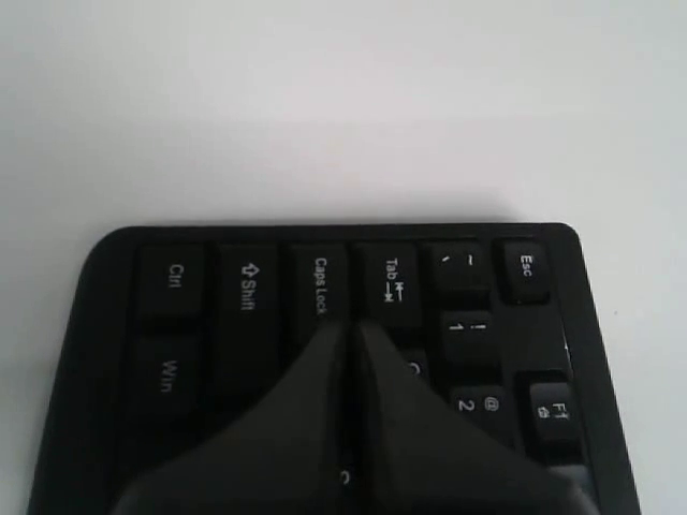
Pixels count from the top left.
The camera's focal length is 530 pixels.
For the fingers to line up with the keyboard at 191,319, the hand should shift 0.039 m to the left.
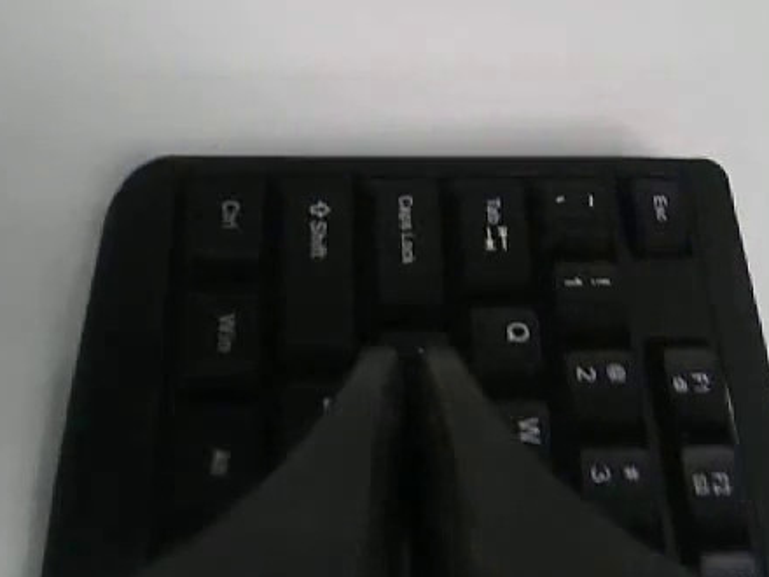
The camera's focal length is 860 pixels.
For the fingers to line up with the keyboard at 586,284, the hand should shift 0.039 m to the right.
